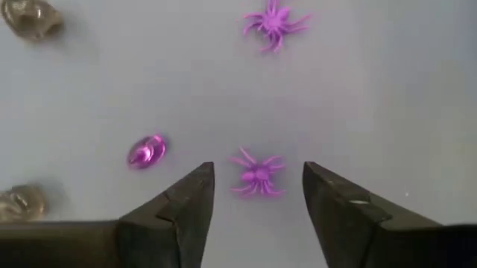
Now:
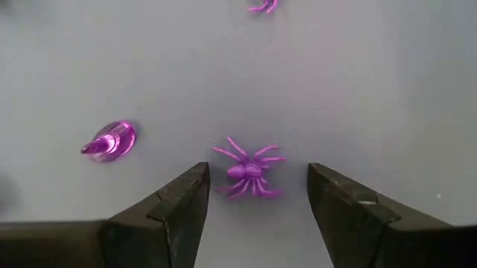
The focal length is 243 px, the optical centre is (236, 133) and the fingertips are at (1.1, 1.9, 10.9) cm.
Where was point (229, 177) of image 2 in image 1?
[241, 180]
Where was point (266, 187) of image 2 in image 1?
[272, 189]
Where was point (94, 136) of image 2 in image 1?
[131, 148]
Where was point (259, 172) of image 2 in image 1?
[266, 177]
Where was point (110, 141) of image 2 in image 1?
[147, 152]
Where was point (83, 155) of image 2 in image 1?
[124, 164]
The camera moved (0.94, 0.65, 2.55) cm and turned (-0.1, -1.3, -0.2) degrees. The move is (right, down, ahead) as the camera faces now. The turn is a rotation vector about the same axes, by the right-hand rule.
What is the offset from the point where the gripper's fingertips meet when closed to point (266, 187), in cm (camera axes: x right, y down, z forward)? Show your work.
In image 1: (272, 189)
Lens distortion: small
Without the rotation = (272, 189) rotated by (0.1, 1.3, 0.2) degrees = (277, 189)
Shift in x = 277 - 266 = 11 px
Pixels from centre = 277 - 236 = 41 px
Depth = (focal length × move right - pixels from centre × move ahead) / shift = (243 × 0.94 - 41 × 2.55) / 11 = (228.42 - 104.55) / 11 = 123.87 / 11 = 11.3 cm
Right of the camera = (x - centre x) × depth / focal length = (266 - 236) × 11.3 / 243 = 1.4 cm
Down from the camera = (y - centre y) × depth / focal length = (187 - 133) × 11.3 / 243 = 2.5 cm
From the fingertips = (right, down, depth) - fingertips = (1.4, 2.5, 11.3) - (1.1, 1.9, 10.9) = (0.3, 0.6, 0.4) cm
Between the fingers? yes
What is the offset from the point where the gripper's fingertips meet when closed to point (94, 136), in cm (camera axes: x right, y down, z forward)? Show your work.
In image 1: (131, 148)
Lens distortion: small
Without the rotation = (131, 148) rotated by (0.1, 1.3, 0.2) degrees = (137, 147)
Shift in x = 137 - 94 = 43 px
Pixels from centre = 137 - 236 = -99 px
Depth = (focal length × move right - pixels from centre × move ahead) / shift = (243 × 0.94 - (-99) × 2.55) / 43 = (228.42 - (-252.45)) / 43 = 480.87 / 43 = 11.2 cm
Right of the camera = (x - centre x) × depth / focal length = (94 - 236) × 11.2 / 243 = -6.5 cm
Down from the camera = (y - centre y) × depth / focal length = (136 - 133) × 11.2 / 243 = 0.1 cm
From the fingertips = (right, down, depth) - fingertips = (-6.5, 0.1, 11.2) - (1.1, 1.9, 10.9) = (-7.6, -1.8, 0.3) cm
Between the fingers? no
